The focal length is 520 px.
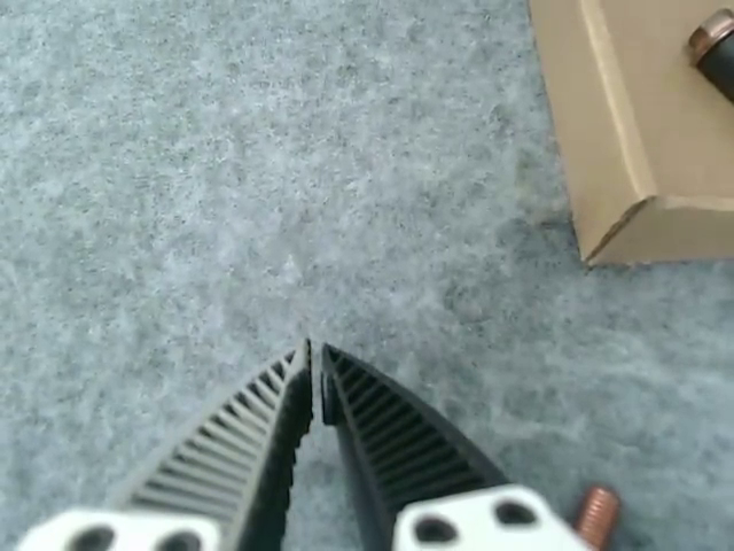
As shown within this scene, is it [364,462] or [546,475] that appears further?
[546,475]

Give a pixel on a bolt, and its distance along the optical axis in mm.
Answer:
(596, 518), 135 mm

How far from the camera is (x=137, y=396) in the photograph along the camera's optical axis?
0.16m

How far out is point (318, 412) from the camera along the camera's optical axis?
0.499ft

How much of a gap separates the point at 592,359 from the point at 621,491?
0.04 meters

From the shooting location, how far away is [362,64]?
0.671 ft

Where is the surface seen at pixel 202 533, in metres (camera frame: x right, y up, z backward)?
(-0.022, -0.034, -0.069)

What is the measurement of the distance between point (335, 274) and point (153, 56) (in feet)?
0.42

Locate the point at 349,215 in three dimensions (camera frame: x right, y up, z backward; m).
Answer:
(-0.006, 0.022, -0.179)

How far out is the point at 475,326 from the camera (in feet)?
0.53

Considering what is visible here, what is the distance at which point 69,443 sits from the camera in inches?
6.22

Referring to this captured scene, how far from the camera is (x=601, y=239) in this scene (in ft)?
0.49

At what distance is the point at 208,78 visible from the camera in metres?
0.21

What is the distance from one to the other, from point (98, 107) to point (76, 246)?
0.202ft

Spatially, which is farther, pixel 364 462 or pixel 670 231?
pixel 670 231

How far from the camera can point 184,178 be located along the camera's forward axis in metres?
0.19

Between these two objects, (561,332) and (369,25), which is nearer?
(561,332)

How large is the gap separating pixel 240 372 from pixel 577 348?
103mm

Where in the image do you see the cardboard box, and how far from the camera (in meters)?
(625,127), 0.137 meters
